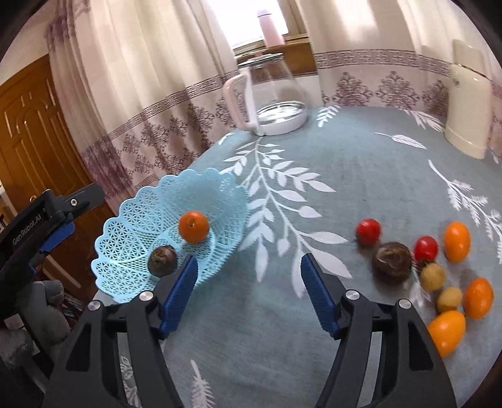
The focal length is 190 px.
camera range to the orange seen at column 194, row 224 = 22.3 centimetres
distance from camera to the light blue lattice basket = 26.9 centimetres
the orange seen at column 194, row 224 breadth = 3.8 centimetres
